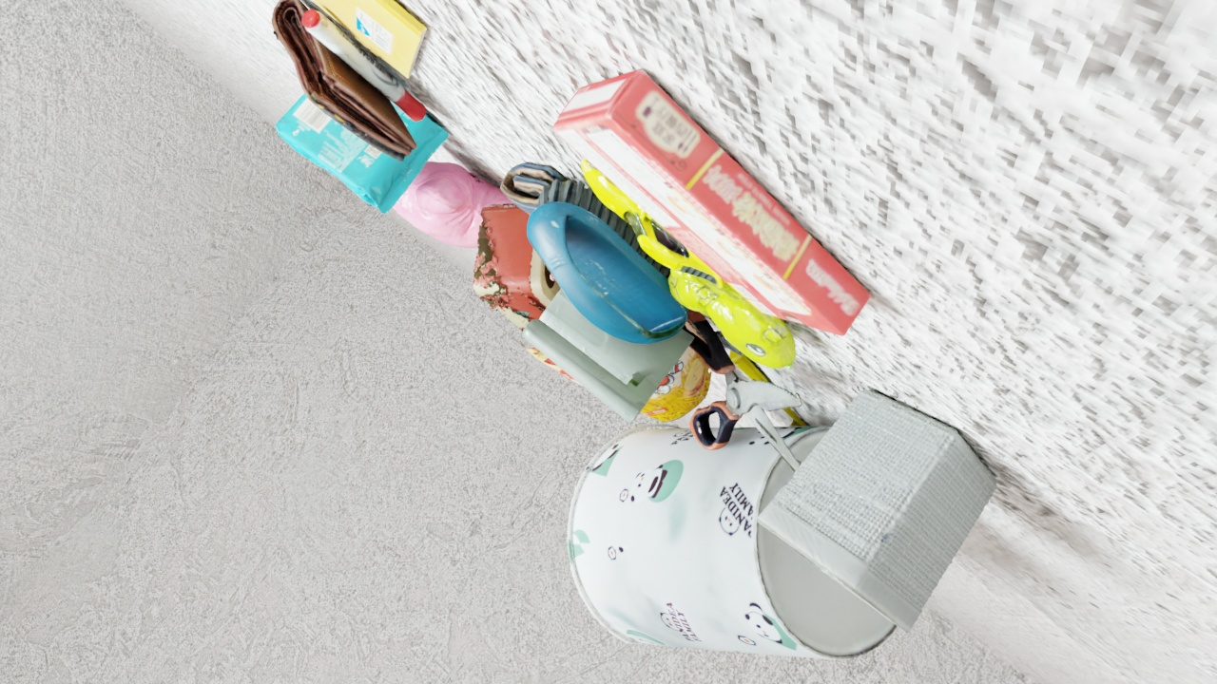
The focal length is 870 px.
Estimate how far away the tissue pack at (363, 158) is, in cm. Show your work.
Edges: (300, 96), (413, 179)
Actual size ≈ 12.3 cm
Size in pixels = √((413 - 300)² + (179 - 96)²) = 140 px
Distance from the camera = focal length × actual size / size in pixels = 870 × 12.3 / 140 = 76.4 cm
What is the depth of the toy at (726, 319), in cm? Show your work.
Edges: (669, 275), (795, 358)
Actual size ≈ 9.7 cm
Size in pixels = √((795 - 669)² + (358 - 275)²) = 151 px
Distance from the camera = focal length × actual size / size in pixels = 870 × 9.7 / 151 = 55.9 cm
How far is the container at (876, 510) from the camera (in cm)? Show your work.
Edges: (946, 424), (833, 579)
Actual size ≈ 12.2 cm
Size in pixels = √((946 - 833)² + (579 - 424)²) = 192 px
Distance from the camera = focal length × actual size / size in pixels = 870 × 12.2 / 192 = 55.3 cm
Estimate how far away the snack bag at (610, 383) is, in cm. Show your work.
Edges: (523, 330), (683, 354)
Actual size ≈ 15.1 cm
Size in pixels = √((683 - 523)² + (354 - 330)²) = 162 px
Distance from the camera = focal length × actual size / size in pixels = 870 × 15.1 / 162 = 81.1 cm
